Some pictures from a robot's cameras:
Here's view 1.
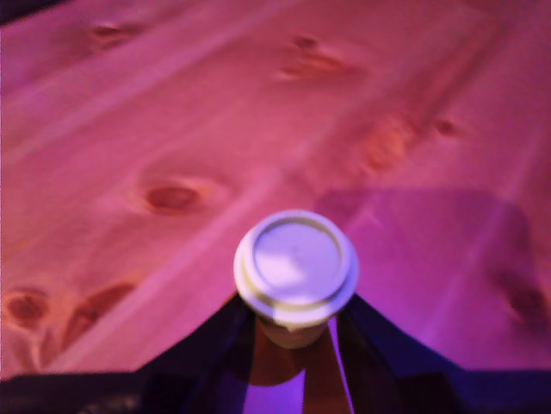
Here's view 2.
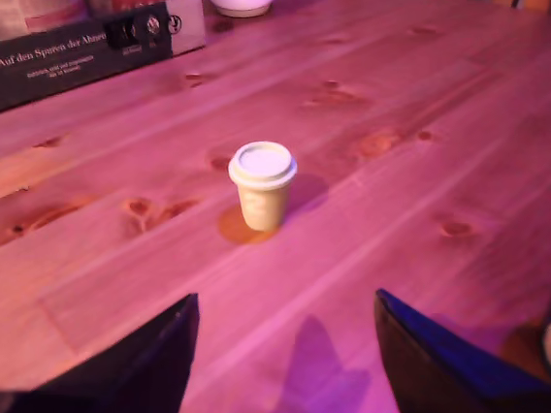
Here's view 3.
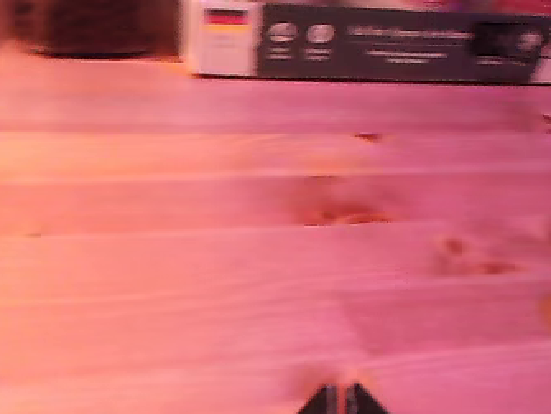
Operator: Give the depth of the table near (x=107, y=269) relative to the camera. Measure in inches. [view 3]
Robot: 13.2in
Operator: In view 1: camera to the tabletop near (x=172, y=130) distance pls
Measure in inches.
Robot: 7.8in
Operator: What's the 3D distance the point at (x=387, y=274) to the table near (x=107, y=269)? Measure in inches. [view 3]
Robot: 5.2in
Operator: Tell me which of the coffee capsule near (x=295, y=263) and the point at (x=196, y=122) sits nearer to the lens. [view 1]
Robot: the coffee capsule near (x=295, y=263)
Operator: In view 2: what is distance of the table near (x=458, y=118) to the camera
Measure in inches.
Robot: 13.7in
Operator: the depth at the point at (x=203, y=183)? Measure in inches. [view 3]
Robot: 15.8in
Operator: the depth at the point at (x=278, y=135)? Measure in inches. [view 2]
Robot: 13.0in
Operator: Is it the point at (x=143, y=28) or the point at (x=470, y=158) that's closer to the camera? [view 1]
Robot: the point at (x=470, y=158)
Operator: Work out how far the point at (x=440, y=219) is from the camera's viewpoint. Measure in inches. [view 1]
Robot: 6.9in
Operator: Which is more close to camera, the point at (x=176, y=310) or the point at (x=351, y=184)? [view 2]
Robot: the point at (x=176, y=310)
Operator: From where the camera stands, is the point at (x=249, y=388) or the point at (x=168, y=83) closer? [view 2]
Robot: the point at (x=249, y=388)
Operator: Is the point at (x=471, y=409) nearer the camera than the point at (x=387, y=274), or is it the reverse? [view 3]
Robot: the point at (x=471, y=409)
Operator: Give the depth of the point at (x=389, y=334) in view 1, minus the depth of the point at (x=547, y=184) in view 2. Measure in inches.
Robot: -7.5in
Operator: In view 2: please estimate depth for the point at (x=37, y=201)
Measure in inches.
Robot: 10.7in
